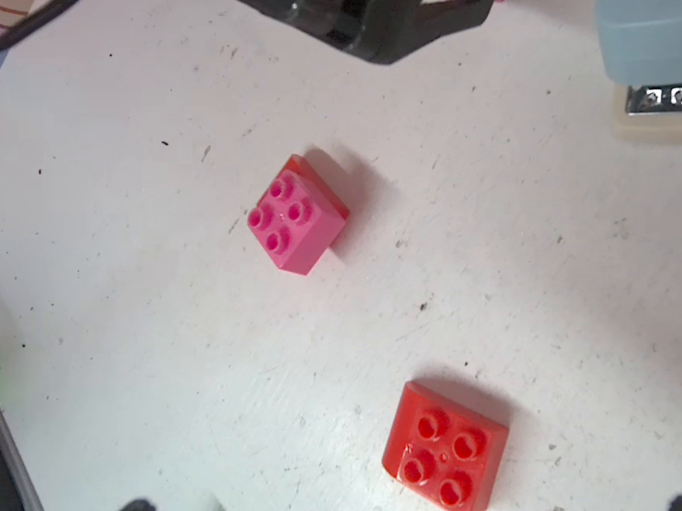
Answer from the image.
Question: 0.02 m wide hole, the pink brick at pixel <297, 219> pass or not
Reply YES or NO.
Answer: NO

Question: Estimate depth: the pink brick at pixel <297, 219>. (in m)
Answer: 0.242 m

